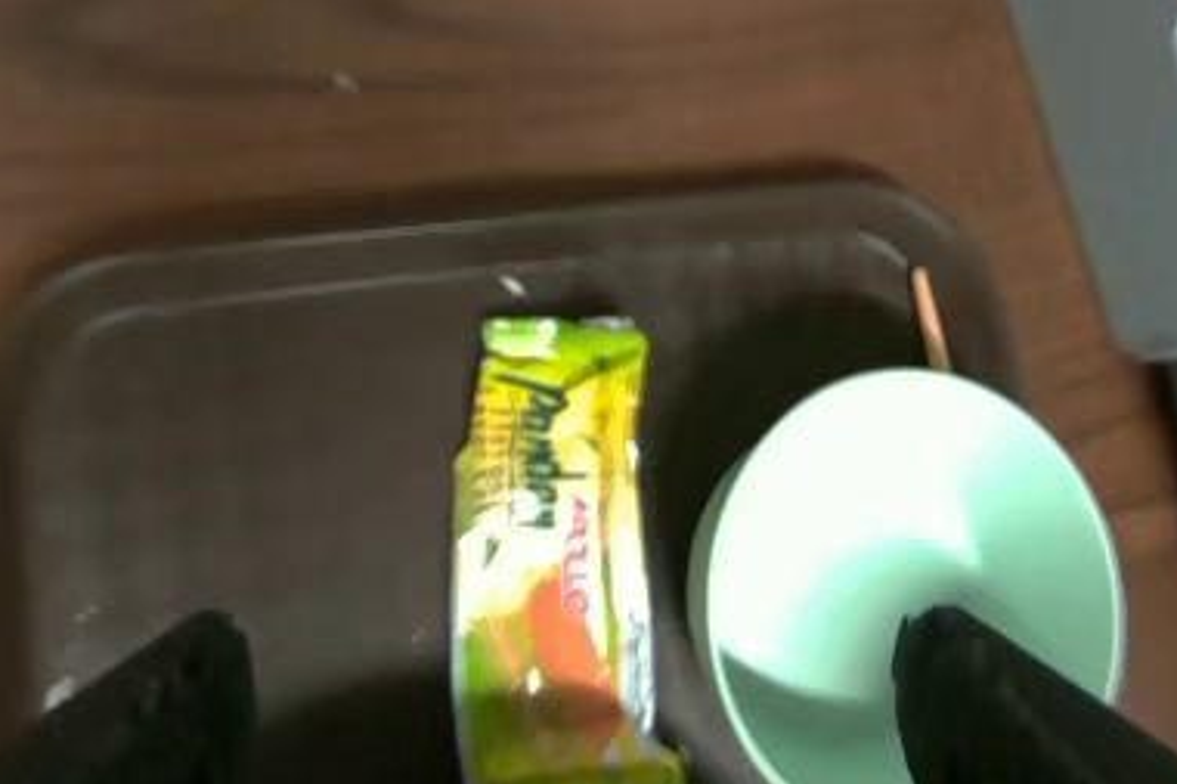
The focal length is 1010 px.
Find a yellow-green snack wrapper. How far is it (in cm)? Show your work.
Position in the image: (562, 568)
Edges: (453, 579), (644, 563)
Size in pixels = √((644 − 453)² + (579 − 563)²) = 192 px
Physical size ≈ 5.1 cm
Distance = focal length × physical size ÷ size in pixels = 1010 × 5.1 ÷ 192 = 26.8 cm
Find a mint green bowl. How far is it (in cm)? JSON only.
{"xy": [840, 522], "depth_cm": 29.7}
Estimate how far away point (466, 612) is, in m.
0.26
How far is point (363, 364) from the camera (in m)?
0.28
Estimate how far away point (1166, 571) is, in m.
0.33
